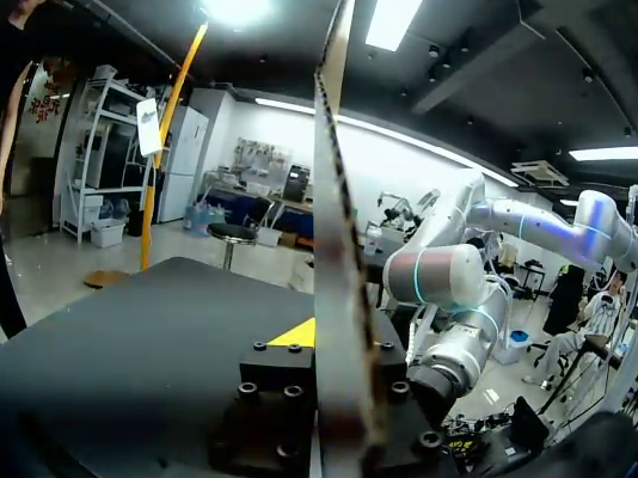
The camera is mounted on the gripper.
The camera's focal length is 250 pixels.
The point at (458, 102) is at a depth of 3.461 metres.
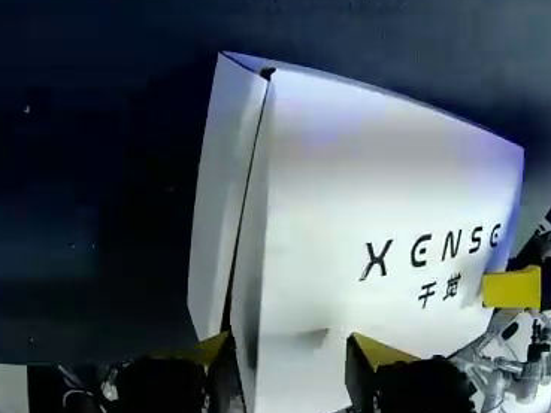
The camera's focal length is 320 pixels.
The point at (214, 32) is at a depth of 0.099 metres.
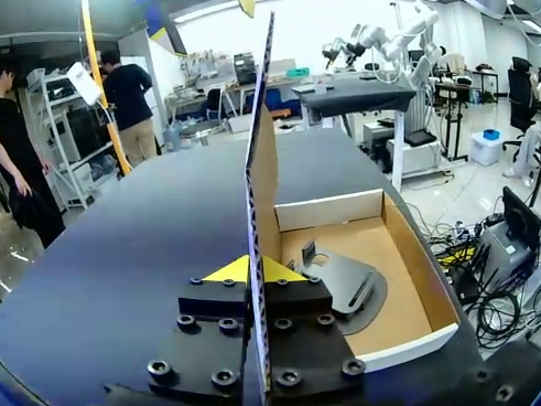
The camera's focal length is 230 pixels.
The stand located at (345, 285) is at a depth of 0.188 metres.
